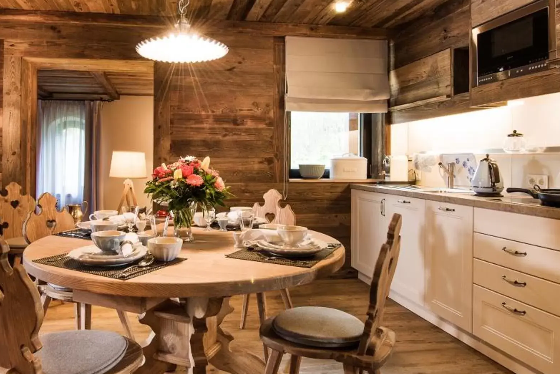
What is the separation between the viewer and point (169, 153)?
4060 mm

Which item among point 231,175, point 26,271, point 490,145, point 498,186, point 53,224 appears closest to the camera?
point 26,271

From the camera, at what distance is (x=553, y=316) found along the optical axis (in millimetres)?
2323

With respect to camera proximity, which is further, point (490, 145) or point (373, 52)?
point (373, 52)

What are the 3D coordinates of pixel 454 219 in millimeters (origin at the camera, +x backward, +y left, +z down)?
(-2970, -1056, 190)

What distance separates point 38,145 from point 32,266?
6030 mm

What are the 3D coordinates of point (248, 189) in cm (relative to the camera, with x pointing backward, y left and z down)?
(-427, 34, 1)

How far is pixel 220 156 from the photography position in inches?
165

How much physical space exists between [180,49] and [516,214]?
2.04 m

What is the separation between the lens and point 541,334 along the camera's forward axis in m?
2.40

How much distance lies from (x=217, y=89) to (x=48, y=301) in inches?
101

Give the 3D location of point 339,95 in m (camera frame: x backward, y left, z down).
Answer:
(-4.41, -0.54, -0.91)

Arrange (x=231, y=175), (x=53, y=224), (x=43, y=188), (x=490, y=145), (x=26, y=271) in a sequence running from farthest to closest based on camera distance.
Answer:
(x=43, y=188) → (x=231, y=175) → (x=490, y=145) → (x=53, y=224) → (x=26, y=271)

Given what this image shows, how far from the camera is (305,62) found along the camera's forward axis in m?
4.30

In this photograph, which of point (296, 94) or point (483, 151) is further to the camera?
point (296, 94)

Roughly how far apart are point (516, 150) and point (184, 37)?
231cm

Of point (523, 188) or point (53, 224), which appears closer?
point (53, 224)

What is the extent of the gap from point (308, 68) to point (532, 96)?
6.45 ft

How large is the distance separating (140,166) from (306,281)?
3.54 meters

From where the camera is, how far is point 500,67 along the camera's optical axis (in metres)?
3.08

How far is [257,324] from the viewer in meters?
3.14

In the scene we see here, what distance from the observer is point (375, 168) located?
15.4 feet

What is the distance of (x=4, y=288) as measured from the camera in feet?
3.69
